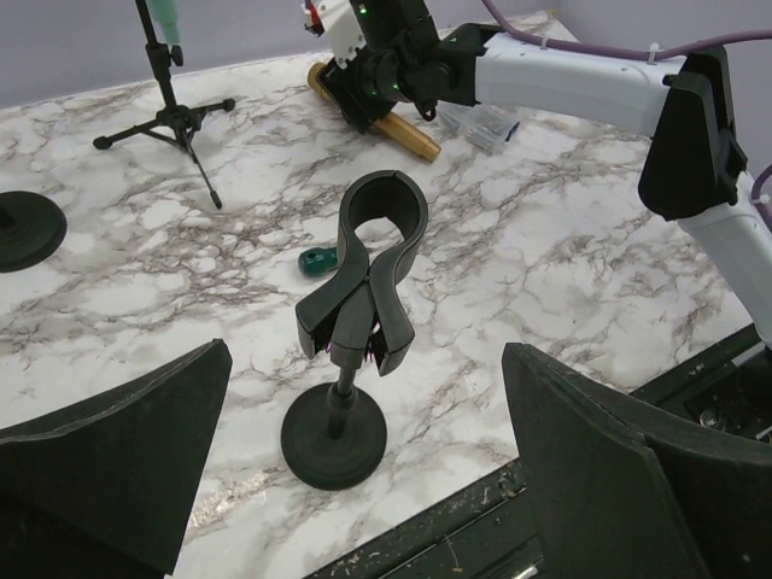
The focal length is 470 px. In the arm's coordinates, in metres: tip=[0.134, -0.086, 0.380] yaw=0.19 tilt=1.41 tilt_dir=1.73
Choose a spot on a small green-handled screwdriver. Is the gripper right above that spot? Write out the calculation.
Small green-handled screwdriver: at (317, 262)
Spot straight below the gripper: (327, 502)
Gap right in the picture ≈ -0.028 m
Gap up in the picture ≈ 0.259 m
Picture right, in the arm's axes = (cos(yaw), sin(yaw)) = (cos(0.19), sin(0.19)) = (0.982, 0.189)
Picture up, in the arm's axes = (-sin(yaw), cos(yaw)) = (-0.189, 0.982)
Move = gap right × picture right + gap up × picture up = -0.028 × (0.982, 0.189) + 0.259 × (-0.189, 0.982) = (-0.076, 0.249) m
Target = tip + move = (0.134, -0.086) + (-0.076, 0.249) = (0.058, 0.163) m
Distance to move = √((-0.076)² + 0.249²) = 0.260 m
Lined up (within 0.02 m)? 0.260 ≥ 0.02, so no
